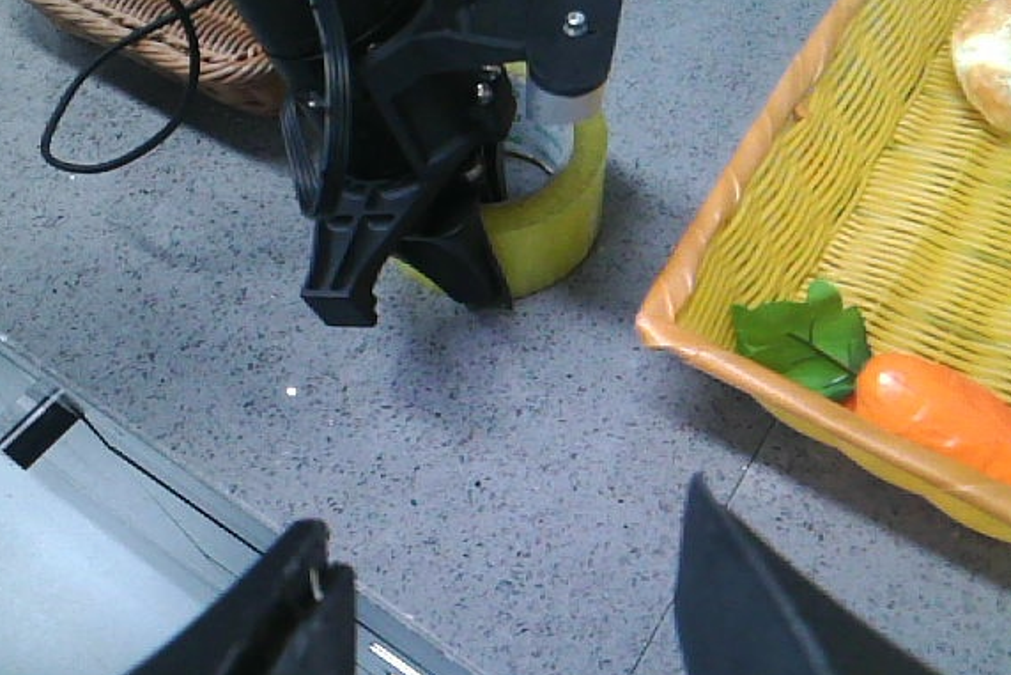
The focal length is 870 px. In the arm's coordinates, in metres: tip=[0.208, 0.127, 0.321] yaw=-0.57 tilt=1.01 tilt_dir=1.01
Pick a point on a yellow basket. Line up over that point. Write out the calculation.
Yellow basket: pixel (870, 181)
Spot straight below the gripper: below the image
Gap right in the image ≈ 0.170 m
Gap up in the image ≈ 0.265 m
Image right, in the arm's axes = (cos(yaw), sin(yaw)) = (cos(-0.57), sin(-0.57)) = (0.842, -0.540)
Image up, in the arm's axes = (-sin(yaw), cos(yaw)) = (0.540, 0.842)
Move = gap right × image right + gap up × image up = 0.170 × (0.842, -0.540) + 0.265 × (0.540, 0.842) = (0.286, 0.131) m
New position = tip + move = (0.208, 0.127) + (0.286, 0.131) = (0.494, 0.258) m
Length of the move = √(0.286² + 0.131²) = 0.315 m
Lined up to begin with (within 0.02 m)? 0.315 ≥ 0.02, so no
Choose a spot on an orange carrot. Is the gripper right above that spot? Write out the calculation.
Orange carrot: pixel (928, 403)
Spot straight below the gripper: below the image
Gap right in the image ≈ 0.144 m
Gap up in the image ≈ 0.121 m
Image right, in the arm's axes = (cos(yaw), sin(yaw)) = (cos(-0.57), sin(-0.57)) = (0.842, -0.540)
Image up, in the arm's axes = (-sin(yaw), cos(yaw)) = (0.540, 0.842)
Move = gap right × image right + gap up × image up = 0.144 × (0.842, -0.540) + 0.121 × (0.540, 0.842) = (0.187, 0.024) m
New position = tip + move = (0.208, 0.127) + (0.187, 0.024) = (0.395, 0.151) m
Length of the move = √(0.187² + 0.024²) = 0.189 m
Lined up (within 0.02 m)? 0.189 ≥ 0.02, so no
